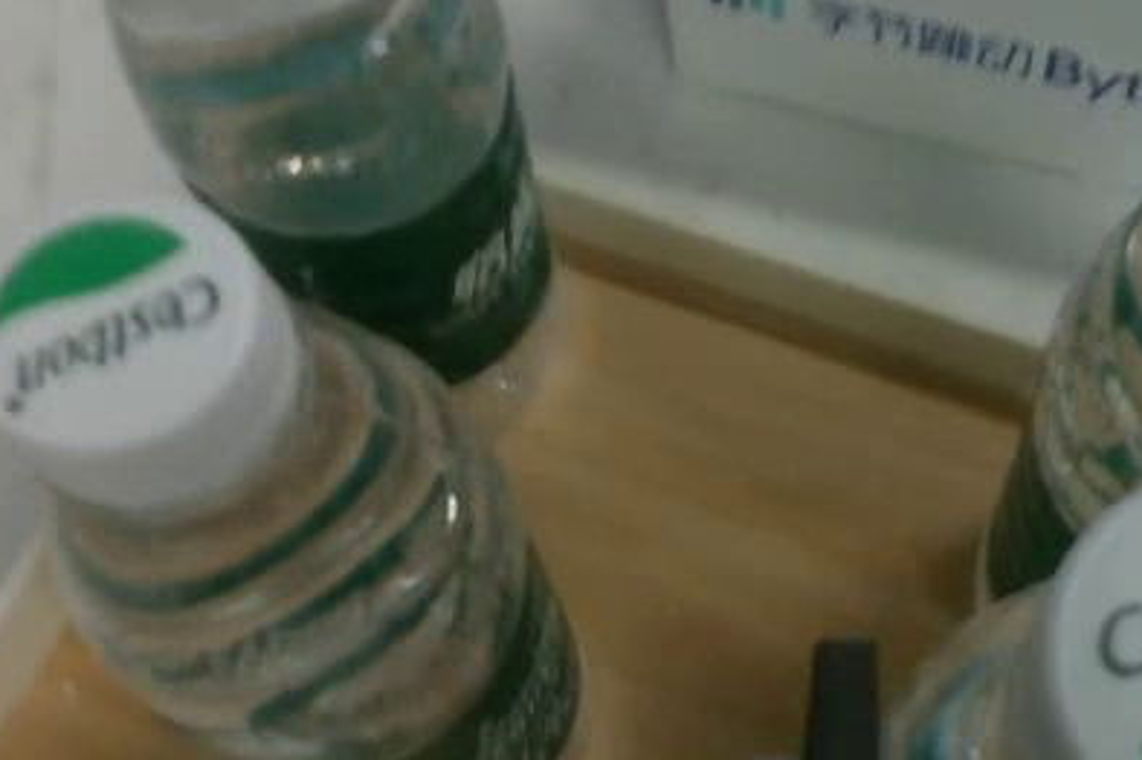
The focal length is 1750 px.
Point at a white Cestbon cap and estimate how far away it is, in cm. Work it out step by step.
Pixel: (134, 352)
Edge pixels: (39, 235), (239, 480)
Size in pixels = √((239 - 39)² + (480 - 235)²) = 316 px
Physical size ≈ 3.3 cm
Distance = focal length · physical size / size in pixels = 1750 · 3.3 / 316 = 18.3 cm
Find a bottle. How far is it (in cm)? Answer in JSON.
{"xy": [294, 555], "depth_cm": 20.9}
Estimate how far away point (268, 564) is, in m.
0.207
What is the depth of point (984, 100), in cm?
39.0
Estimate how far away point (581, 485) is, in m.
0.365
